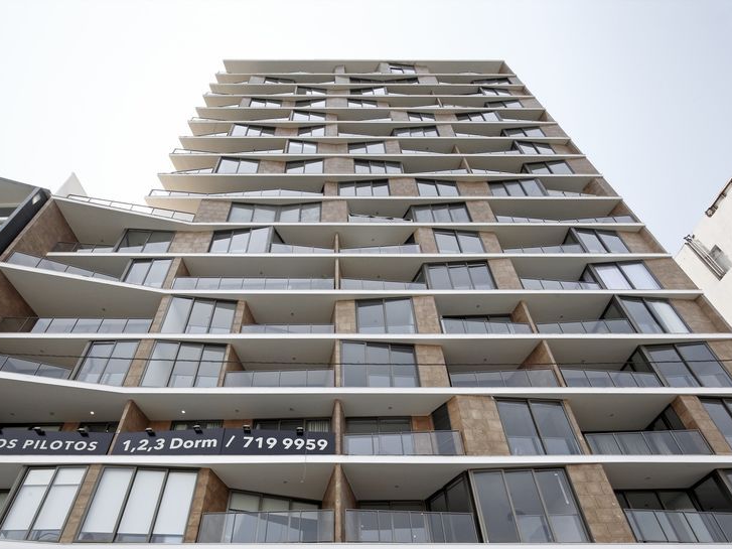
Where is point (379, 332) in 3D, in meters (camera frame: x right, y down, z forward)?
(0.53, 2.40, 20.16)

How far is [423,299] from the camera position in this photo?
847 inches

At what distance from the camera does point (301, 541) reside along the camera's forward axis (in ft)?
44.9

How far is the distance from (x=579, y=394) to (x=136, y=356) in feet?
54.4

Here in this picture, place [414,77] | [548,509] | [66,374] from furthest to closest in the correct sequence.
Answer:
[414,77] > [66,374] > [548,509]

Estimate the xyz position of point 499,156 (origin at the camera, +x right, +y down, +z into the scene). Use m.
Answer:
(8.70, -7.67, 32.12)

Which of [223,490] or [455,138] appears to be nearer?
[223,490]

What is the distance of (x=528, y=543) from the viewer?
13.8 m

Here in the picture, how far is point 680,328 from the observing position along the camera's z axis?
2157cm

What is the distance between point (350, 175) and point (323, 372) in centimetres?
1459

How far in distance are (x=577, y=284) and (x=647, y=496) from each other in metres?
9.30

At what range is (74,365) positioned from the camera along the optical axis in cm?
1930

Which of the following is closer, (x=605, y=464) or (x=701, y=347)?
(x=605, y=464)

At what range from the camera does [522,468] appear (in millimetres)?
15734

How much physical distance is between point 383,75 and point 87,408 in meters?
36.9

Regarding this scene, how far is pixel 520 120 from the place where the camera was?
38958 mm

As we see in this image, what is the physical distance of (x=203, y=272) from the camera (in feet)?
78.2

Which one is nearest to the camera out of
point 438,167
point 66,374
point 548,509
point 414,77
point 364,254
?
point 548,509

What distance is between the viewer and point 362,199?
27488mm

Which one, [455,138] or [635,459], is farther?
[455,138]

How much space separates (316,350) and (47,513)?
1020cm

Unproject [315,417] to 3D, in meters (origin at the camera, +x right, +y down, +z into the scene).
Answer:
(-1.95, 5.50, 18.83)

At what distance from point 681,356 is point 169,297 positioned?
2147 cm
